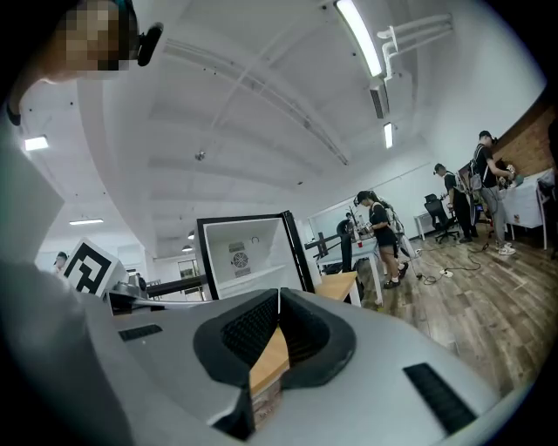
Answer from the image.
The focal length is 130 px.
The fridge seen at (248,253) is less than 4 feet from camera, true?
yes
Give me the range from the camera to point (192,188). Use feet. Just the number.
10.8
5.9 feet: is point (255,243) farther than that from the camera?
no
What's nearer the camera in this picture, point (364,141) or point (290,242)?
point (290,242)
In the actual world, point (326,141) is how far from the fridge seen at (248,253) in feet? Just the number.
12.1
